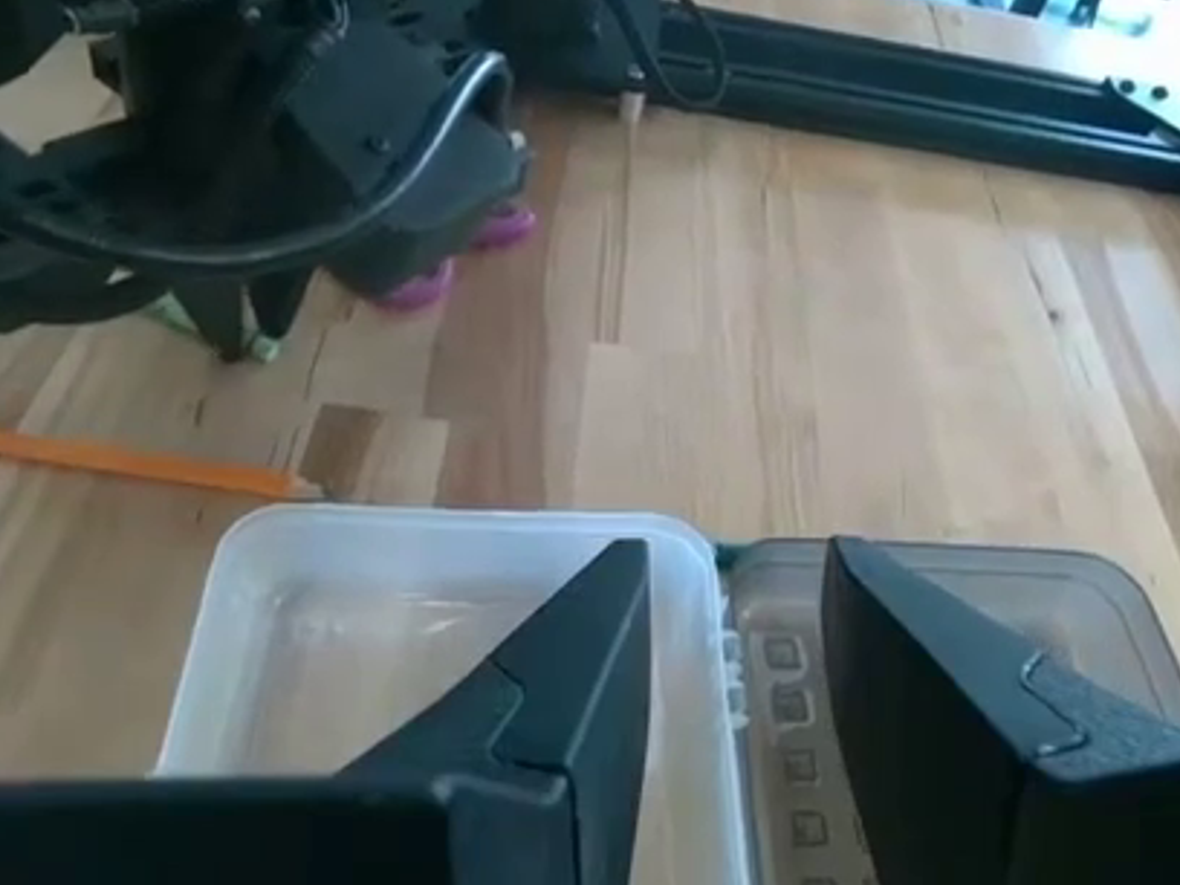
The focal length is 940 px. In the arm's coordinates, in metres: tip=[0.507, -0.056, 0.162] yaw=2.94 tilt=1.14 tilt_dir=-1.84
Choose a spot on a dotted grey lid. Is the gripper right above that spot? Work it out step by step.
Dotted grey lid: pixel (1100, 629)
Where the gripper would land: below the picture
Offset right in the picture ≈ 0.154 m
Offset up in the picture ≈ 0.091 m
Picture right, in the arm's axes = (cos(yaw), sin(yaw)) = (cos(2.94), sin(2.94)) = (-0.980, 0.200)
Picture up, in the arm's axes = (-sin(yaw), cos(yaw)) = (-0.200, -0.980)
Move = offset right · picture right + offset up · picture up = 0.154 · (-0.980, 0.200) + 0.091 · (-0.200, -0.980) = (-0.169, -0.058) m
Target = tip + move = (0.507, -0.056) + (-0.169, -0.058) = (0.338, -0.114) m
Length of the move = √((-0.169)² + (-0.058)²) = 0.179 m
Lined up (within 0.02 m)? 0.179 ≥ 0.02, so no
